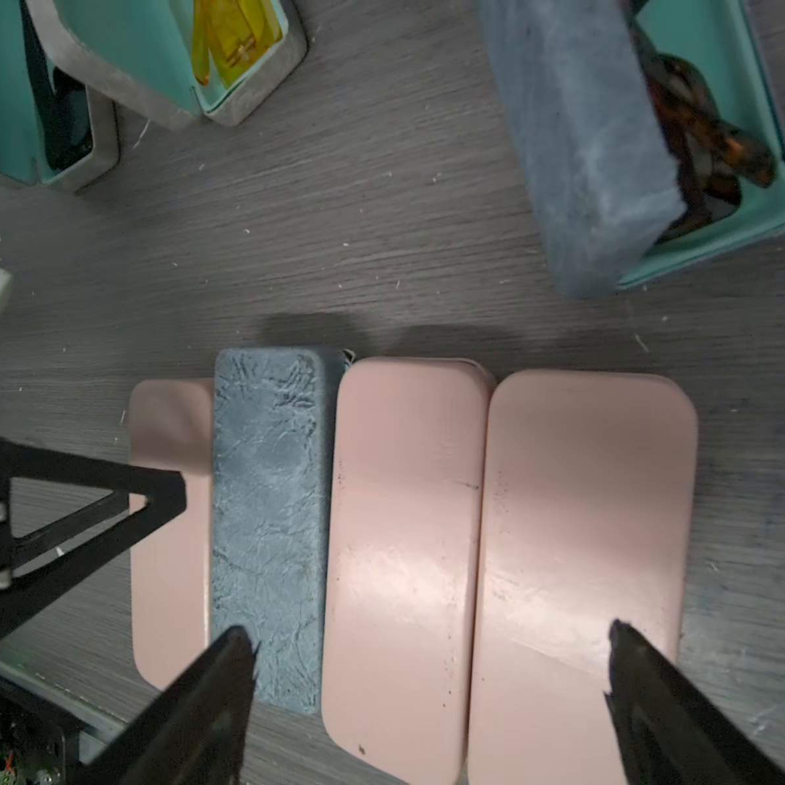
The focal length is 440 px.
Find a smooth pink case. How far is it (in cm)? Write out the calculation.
Location: (590, 437)
Edges: (479, 574), (684, 588)
Apparent span = √((684 - 479)² + (588 - 574)²) = 205 px
True span ≈ 6.7 cm
Depth = focal length × true span / apparent span = 440 × 6.7 / 205 = 14.4 cm
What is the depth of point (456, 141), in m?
0.195
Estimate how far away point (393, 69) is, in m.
0.208
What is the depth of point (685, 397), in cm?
13.7
